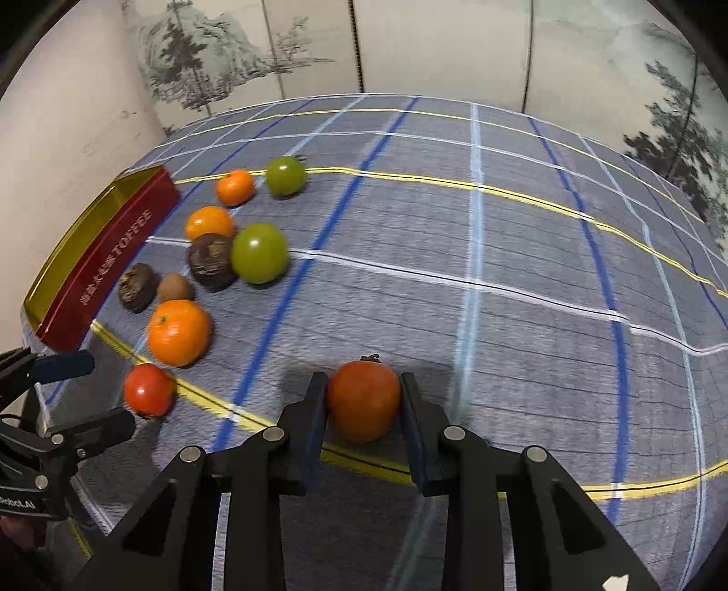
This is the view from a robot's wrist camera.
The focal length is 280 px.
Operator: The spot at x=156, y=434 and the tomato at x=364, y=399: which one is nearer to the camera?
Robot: tomato at x=364, y=399
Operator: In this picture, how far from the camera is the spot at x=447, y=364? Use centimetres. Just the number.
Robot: 13.1
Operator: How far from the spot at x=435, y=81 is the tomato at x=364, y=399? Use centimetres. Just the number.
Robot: 87.7
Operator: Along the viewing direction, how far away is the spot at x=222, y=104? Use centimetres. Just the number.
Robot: 100.7
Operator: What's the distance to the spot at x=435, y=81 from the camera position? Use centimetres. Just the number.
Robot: 59.3
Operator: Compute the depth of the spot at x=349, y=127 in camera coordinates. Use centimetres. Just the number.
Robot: 31.5
